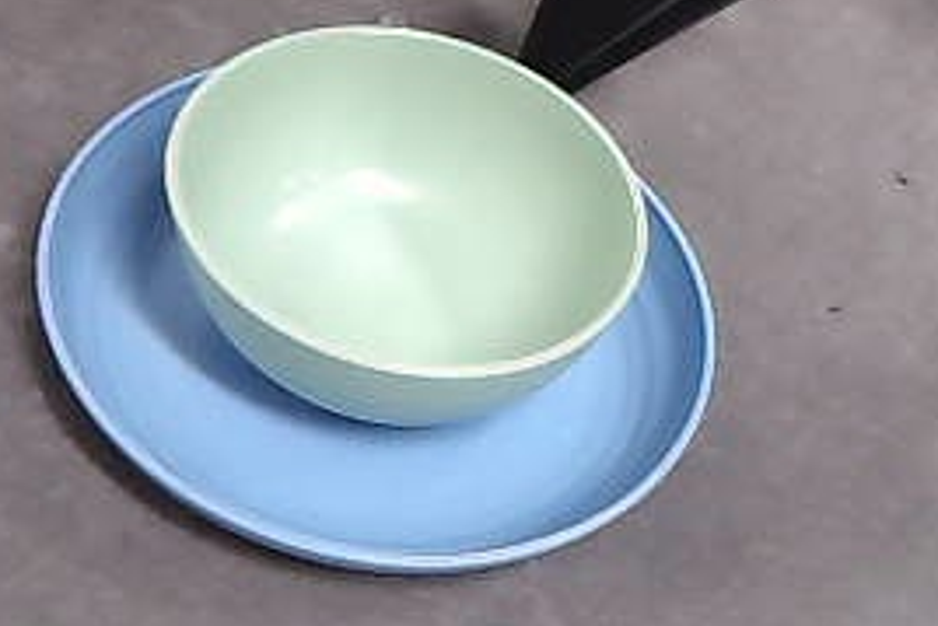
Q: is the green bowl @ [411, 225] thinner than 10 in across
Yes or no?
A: yes
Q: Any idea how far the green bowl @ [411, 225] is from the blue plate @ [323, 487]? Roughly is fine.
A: It comes to 4 in.
